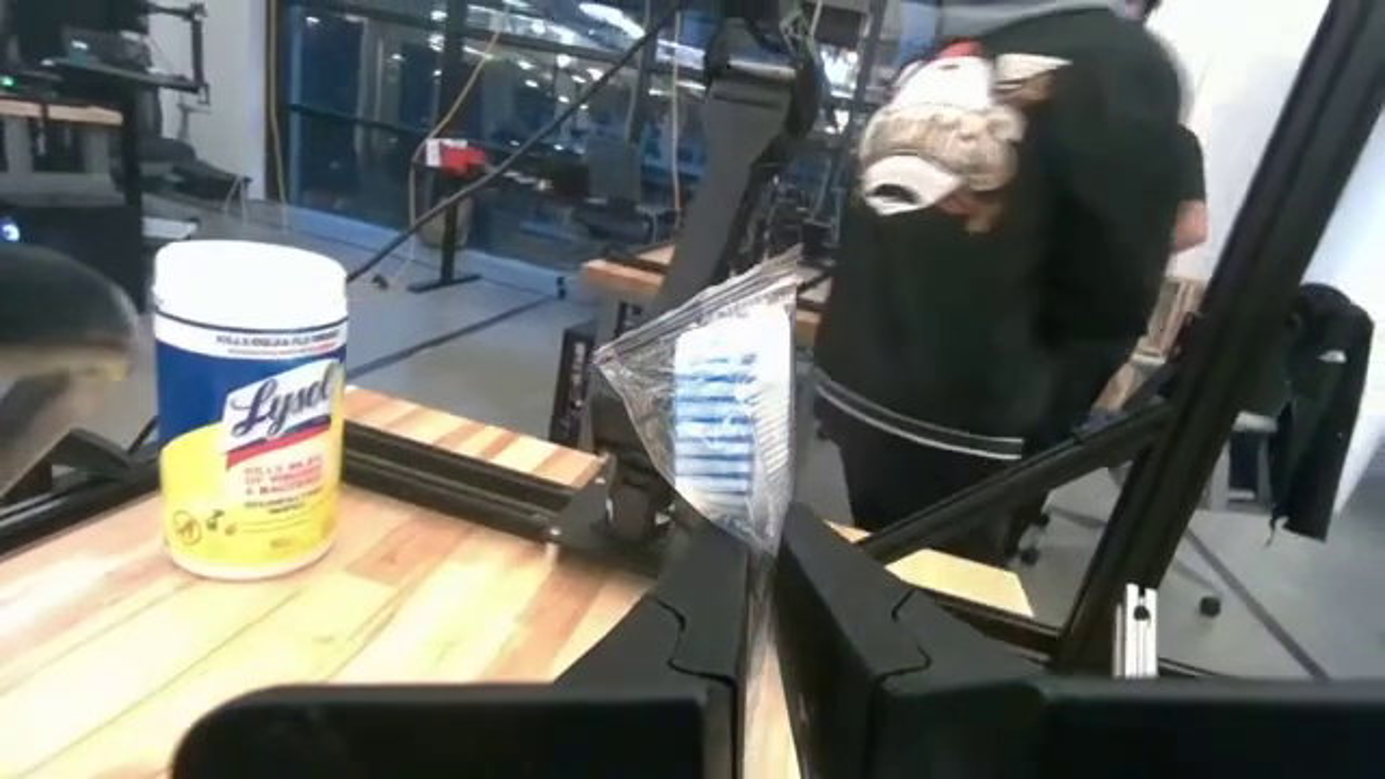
- The wipes canister — real length (millimeters)?
- approximately 225 millimetres
- Can you tell how far the wipes canister is from the camera (millimeters)?
- approximately 417 millimetres
